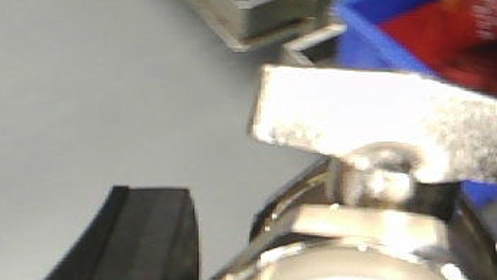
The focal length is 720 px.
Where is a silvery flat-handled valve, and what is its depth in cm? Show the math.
Position in the image: (424, 130)
Opposite edges: (402, 176), (408, 74)
Size in the image = sqrt((408 - 402)^2 + (176 - 74)^2) = 102 px
Physical size: about 1.5 cm
Distance from the camera = focal length * physical size / size in the image = 720 * 1.5 / 102 = 10.6 cm
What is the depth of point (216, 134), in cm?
147.0
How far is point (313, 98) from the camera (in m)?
0.113
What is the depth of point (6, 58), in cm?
158.0
